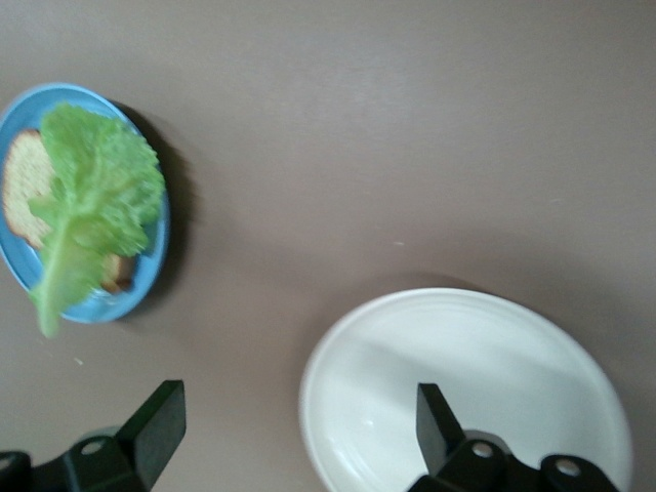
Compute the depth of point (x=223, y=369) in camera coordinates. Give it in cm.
About 33.6 centimetres.
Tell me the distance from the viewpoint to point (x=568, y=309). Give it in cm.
About 24.2 centimetres.
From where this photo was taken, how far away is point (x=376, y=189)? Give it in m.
About 0.270 metres.
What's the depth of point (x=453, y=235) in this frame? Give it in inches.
About 10.1 inches.
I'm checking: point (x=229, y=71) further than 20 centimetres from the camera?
Yes.
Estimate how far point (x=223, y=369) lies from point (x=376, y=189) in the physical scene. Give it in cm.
About 20.0 centimetres.
